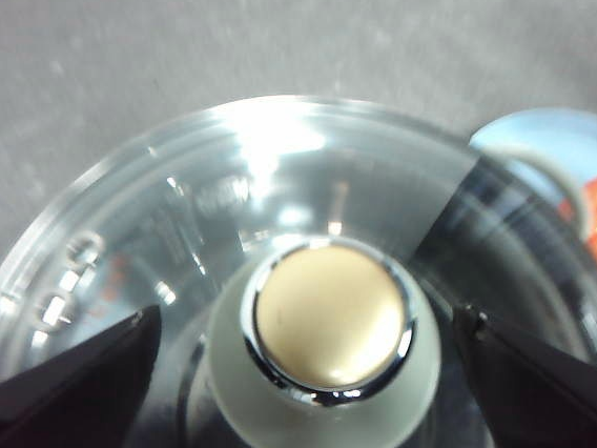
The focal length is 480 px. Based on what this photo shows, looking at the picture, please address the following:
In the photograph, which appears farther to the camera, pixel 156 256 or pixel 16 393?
pixel 156 256

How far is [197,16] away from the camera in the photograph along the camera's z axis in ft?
1.518

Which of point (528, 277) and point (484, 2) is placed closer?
point (528, 277)

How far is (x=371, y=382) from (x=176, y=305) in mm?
156

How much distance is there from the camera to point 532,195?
8.43 inches

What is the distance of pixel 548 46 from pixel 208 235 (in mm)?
391

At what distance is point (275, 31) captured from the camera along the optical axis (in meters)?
0.455

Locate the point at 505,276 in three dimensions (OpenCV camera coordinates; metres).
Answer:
(0.096, 0.024, 0.222)

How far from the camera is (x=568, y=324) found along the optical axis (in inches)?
7.79

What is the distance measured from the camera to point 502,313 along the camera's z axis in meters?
0.224

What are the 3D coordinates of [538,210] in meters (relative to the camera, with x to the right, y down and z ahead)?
(0.108, -0.006, 0.213)

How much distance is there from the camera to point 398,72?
433 millimetres

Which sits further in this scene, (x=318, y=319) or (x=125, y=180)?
(x=125, y=180)

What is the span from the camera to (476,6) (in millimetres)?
475

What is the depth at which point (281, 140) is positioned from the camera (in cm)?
22.9

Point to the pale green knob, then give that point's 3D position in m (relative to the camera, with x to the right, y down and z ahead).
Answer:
(330,325), at (0.008, 0.026, 0.123)

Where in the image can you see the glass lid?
(228,189)

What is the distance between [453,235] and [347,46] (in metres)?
0.272

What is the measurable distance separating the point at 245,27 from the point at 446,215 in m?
0.310
